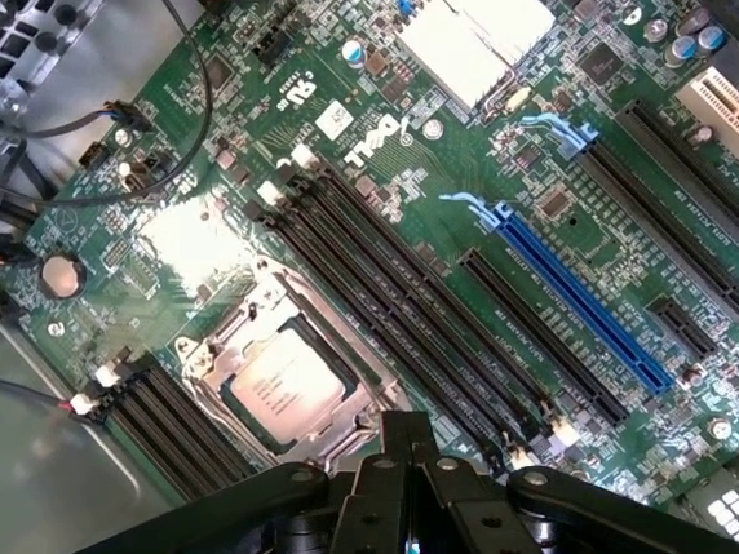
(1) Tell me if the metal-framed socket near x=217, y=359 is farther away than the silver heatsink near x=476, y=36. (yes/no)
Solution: Yes.
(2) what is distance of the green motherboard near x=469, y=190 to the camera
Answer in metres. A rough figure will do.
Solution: About 0.21 metres.
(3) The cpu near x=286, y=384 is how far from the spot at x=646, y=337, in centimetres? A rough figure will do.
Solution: About 15 centimetres.
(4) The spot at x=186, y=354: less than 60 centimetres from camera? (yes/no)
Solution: Yes.
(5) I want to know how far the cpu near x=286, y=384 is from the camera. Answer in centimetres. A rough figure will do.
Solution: About 22 centimetres.
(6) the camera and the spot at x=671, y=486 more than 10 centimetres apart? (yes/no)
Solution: Yes.
